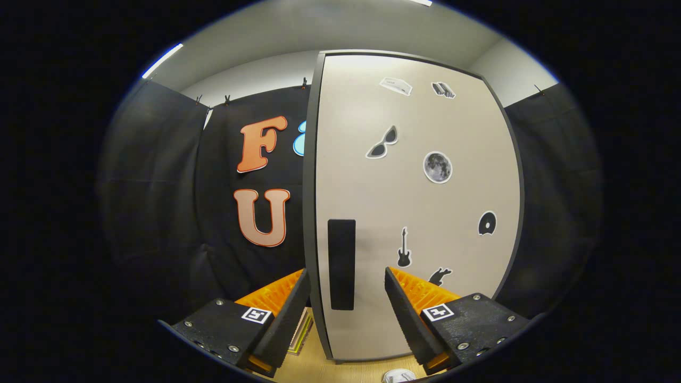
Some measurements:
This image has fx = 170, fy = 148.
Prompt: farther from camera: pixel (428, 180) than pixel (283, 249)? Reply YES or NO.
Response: NO

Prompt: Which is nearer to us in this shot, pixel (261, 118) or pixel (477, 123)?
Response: pixel (477, 123)

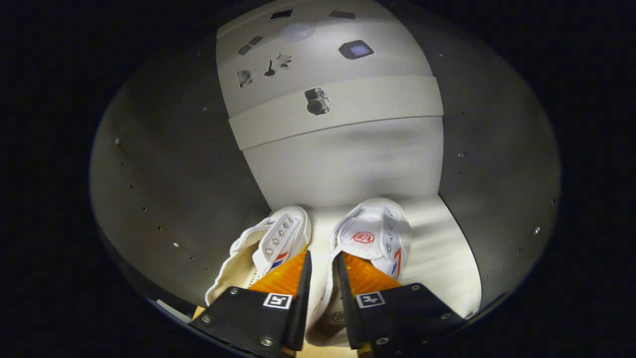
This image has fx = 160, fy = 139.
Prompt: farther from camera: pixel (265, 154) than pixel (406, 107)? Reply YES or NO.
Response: YES

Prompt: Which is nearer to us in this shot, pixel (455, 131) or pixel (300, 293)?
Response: pixel (300, 293)

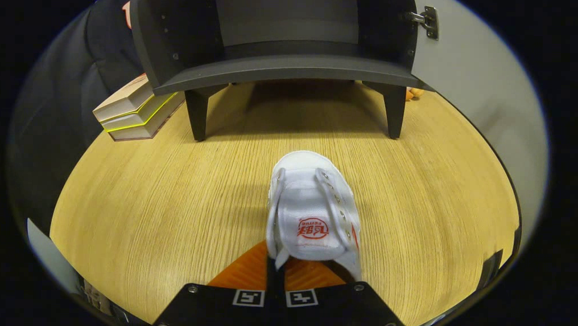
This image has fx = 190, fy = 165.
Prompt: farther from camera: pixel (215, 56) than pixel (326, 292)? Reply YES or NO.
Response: YES

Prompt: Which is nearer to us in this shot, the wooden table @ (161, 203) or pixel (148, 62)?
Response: pixel (148, 62)

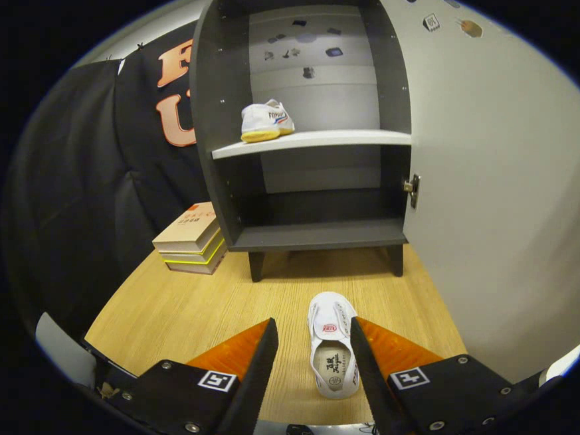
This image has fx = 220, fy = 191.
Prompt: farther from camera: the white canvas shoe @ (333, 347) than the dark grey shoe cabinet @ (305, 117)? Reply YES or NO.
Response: NO

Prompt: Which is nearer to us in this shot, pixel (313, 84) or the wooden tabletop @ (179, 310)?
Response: wooden tabletop @ (179, 310)

